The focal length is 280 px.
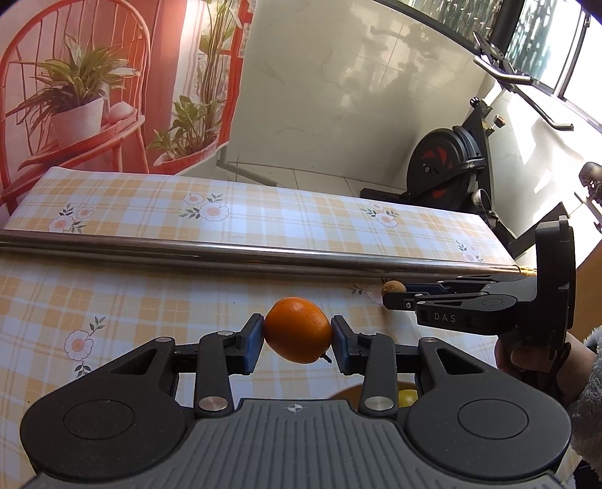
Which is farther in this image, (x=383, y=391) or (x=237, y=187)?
(x=237, y=187)

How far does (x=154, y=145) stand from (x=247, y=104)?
0.59m

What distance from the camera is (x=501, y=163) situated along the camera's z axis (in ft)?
3.42

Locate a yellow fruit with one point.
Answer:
(408,396)

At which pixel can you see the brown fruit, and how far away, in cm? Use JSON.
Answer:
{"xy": [394, 288], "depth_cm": 29.7}

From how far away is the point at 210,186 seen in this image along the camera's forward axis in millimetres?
390

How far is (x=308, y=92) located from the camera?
3.769 feet

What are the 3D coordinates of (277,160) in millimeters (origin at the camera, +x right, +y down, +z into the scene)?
(-95, -481, 1387)

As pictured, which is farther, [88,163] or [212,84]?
[212,84]

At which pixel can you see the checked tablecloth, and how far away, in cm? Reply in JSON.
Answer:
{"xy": [151, 301], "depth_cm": 24.0}

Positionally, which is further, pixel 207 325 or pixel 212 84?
pixel 212 84

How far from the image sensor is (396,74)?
1.12 metres

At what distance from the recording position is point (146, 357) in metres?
0.08

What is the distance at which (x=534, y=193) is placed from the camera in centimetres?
89.2

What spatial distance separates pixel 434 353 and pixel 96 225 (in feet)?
1.18

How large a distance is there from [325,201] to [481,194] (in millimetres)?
656

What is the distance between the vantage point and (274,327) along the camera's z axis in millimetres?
139

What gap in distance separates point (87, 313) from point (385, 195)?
144.9cm

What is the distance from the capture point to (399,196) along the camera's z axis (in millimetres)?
1408

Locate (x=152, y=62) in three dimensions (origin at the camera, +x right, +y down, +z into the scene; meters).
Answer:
(-0.358, -0.479, 0.514)

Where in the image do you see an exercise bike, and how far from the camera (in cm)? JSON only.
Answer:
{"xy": [444, 173], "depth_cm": 108.9}

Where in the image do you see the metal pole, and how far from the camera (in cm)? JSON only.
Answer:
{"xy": [263, 256], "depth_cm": 28.2}
